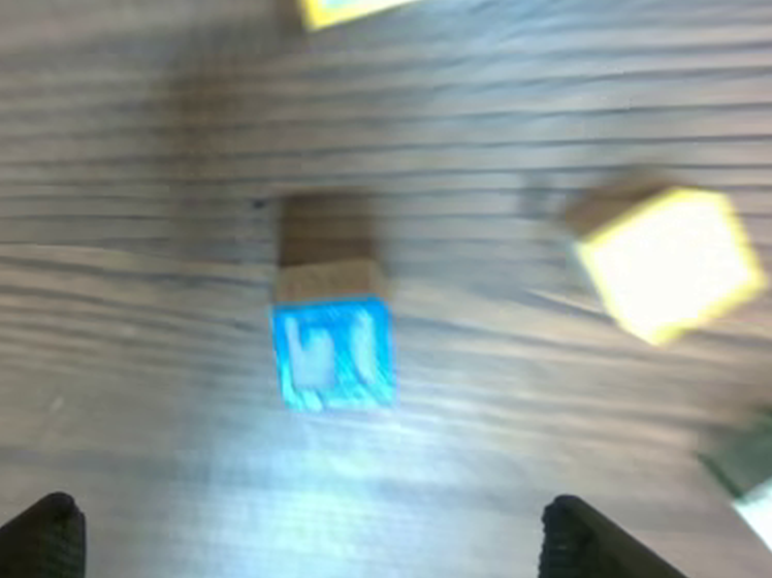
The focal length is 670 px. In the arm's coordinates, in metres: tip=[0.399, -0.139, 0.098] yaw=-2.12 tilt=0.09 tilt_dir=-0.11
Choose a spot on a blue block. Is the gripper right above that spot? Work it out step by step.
Blue block: at (331, 333)
Where the gripper would land: (313, 322)
Offset right in the image ≈ 0.005 m
Offset up in the image ≈ -0.003 m
Image right, in the arm's axes = (cos(yaw), sin(yaw)) = (cos(-2.12), sin(-2.12)) = (-0.522, -0.853)
Image up, in the arm's axes = (-sin(yaw), cos(yaw)) = (0.853, -0.522)
Move = offset right × image right + offset up × image up = 0.005 × (-0.522, -0.853) + (-0.003) × (0.853, -0.522) = (-0.005, -0.003) m
Target = tip + move = (0.399, -0.139) + (-0.005, -0.003) = (0.394, -0.142) m
Distance to move = √((-0.005)² + (-0.003)²) = 0.006 m
Lined up (within 0.02 m)? 0.006 < 0.02, so yes
